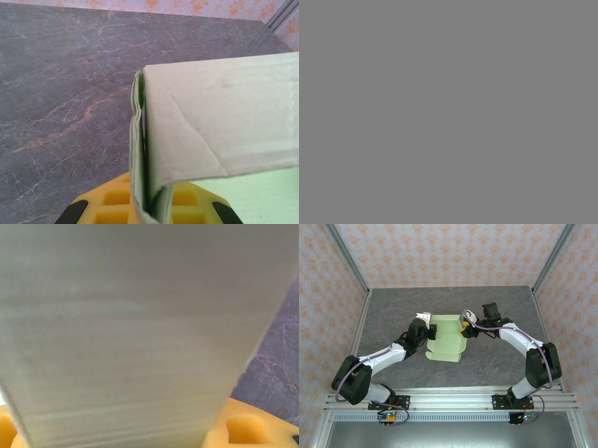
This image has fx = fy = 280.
<question>State the distance between the gripper fingertips and the paper box at pixel (124, 293).
Options: 0.027 m | 0.060 m | 0.013 m</question>
<answer>0.060 m</answer>
